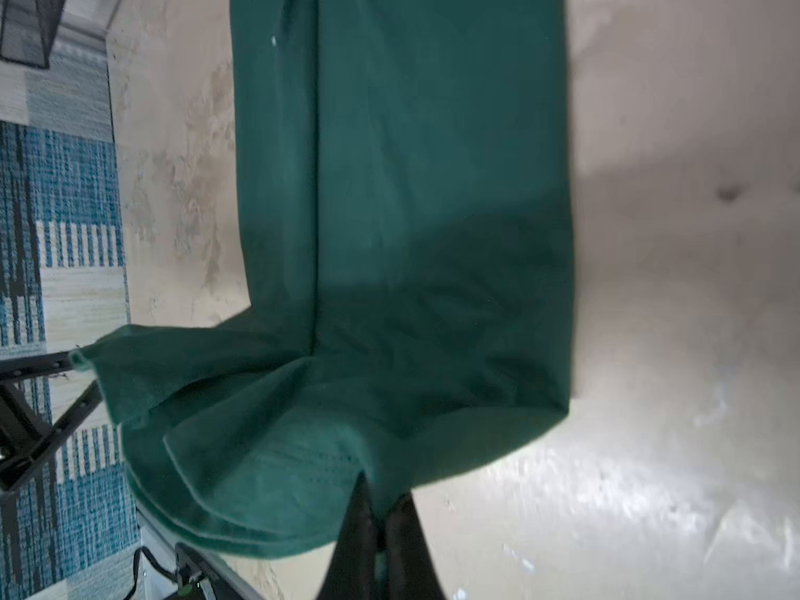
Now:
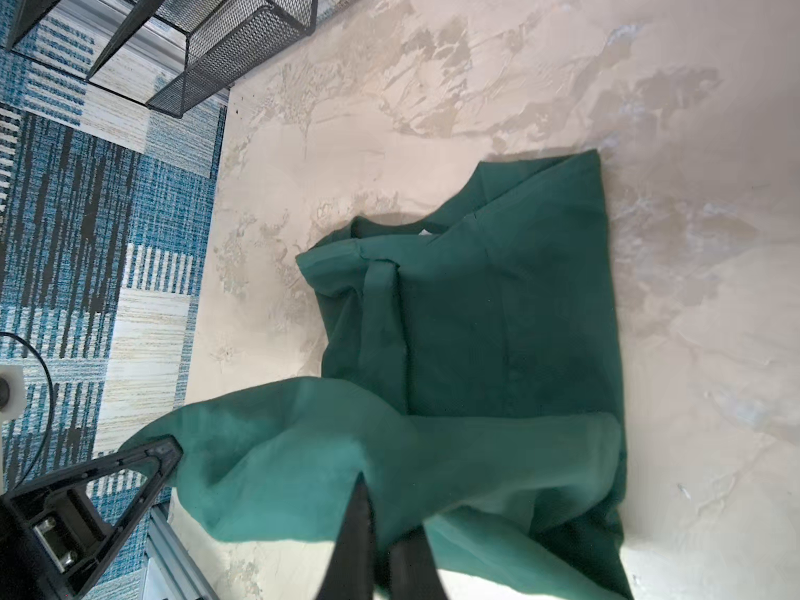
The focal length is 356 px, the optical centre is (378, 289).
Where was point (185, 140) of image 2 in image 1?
[74, 105]
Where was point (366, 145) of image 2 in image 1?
[209, 16]
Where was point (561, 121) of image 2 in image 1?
out of view
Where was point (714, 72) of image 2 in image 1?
out of view
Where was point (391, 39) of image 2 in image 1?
out of view
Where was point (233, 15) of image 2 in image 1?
out of view
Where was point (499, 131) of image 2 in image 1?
out of view
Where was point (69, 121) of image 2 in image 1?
out of view
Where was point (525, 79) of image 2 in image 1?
out of view
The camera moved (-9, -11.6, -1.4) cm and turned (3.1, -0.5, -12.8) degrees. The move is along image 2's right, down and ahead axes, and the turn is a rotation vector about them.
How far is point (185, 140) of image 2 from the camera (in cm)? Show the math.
Match in image 1: (74, 105)
Lens distortion: small, but non-square pixels can throw off triangulation
Estimated depth ~ 64.1 cm
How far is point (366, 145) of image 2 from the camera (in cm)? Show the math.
Match in image 1: (209, 16)
Lens distortion: small, but non-square pixels can throw off triangulation
Estimated depth ~ 37.0 cm
